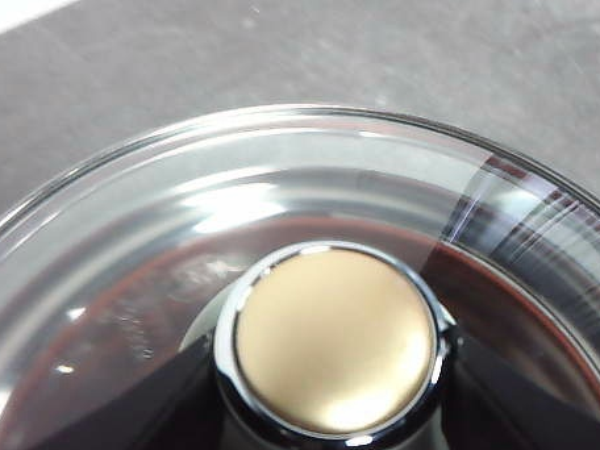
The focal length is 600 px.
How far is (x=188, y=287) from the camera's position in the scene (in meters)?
0.189

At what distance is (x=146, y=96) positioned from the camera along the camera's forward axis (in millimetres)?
483

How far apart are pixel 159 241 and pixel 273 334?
0.315 ft

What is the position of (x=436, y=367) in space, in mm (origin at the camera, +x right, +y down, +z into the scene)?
(25, 26, 108)

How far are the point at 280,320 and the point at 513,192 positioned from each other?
4.30 inches

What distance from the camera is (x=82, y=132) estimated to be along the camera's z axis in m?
0.459

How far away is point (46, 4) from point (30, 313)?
17.97 inches

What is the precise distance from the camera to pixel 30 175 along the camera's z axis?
434 millimetres

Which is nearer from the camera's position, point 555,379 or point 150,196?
point 555,379

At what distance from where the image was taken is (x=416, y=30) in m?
0.535

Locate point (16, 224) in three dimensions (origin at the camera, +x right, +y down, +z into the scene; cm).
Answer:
(-8.4, 0.0, 18.2)

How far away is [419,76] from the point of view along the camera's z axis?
49.6 centimetres

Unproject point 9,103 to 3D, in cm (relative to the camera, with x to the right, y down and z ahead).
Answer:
(-22.5, -9.5, 47.9)

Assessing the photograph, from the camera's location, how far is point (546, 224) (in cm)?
18.1

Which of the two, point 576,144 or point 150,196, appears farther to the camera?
point 576,144

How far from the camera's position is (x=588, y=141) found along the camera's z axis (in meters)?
0.447

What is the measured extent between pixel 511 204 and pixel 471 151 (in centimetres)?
2.1

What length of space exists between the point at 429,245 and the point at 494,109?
31.7 cm

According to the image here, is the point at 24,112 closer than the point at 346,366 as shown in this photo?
No

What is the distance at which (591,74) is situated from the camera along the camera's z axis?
19.40 inches

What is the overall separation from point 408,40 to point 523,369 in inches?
16.10

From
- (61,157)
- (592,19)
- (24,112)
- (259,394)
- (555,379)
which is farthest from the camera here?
(592,19)

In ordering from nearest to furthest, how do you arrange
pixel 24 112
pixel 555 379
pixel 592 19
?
1. pixel 555 379
2. pixel 24 112
3. pixel 592 19
